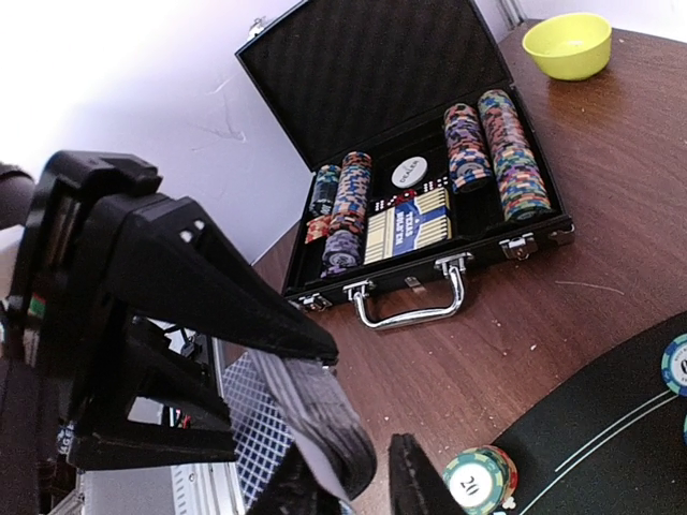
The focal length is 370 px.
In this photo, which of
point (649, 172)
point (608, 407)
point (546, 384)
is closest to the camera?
point (608, 407)

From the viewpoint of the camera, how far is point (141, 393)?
0.12 meters

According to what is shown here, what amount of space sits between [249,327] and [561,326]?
0.22m

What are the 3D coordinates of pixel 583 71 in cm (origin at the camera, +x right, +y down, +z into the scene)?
(25.9, -20.2, 30.9)

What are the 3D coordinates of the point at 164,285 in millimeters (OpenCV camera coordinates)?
(-45, 8, 81)

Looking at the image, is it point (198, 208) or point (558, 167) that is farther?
point (558, 167)

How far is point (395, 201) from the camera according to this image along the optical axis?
384mm

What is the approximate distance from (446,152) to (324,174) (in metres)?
0.16

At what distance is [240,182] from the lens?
545 mm

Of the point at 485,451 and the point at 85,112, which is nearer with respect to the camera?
the point at 485,451

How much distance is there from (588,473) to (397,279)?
223 millimetres

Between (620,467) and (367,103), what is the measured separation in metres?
0.45

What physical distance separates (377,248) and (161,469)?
41.5cm

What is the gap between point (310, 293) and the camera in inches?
14.32

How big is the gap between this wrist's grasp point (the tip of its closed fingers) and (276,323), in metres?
0.04

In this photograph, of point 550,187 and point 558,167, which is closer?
point 550,187

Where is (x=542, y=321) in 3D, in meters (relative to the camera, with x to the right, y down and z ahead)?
(0.141, 0.048, 0.237)

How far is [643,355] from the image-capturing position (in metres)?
0.17

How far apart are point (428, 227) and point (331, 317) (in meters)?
0.14

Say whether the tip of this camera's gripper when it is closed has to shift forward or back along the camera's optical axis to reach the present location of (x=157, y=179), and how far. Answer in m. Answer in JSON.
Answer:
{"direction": "forward", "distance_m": 0.018}

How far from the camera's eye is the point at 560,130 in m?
0.32

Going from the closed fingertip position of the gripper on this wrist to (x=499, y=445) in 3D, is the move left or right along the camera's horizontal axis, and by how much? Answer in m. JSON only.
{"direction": "right", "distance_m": 0.098}

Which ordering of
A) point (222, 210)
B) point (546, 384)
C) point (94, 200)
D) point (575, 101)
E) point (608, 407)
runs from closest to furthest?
point (94, 200) < point (608, 407) < point (546, 384) < point (575, 101) < point (222, 210)

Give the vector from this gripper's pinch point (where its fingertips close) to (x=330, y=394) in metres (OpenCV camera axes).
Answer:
(-0.007, -0.016, 0.005)

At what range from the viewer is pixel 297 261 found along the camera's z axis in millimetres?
420

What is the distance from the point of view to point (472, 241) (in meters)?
0.28

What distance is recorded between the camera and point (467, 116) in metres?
0.36
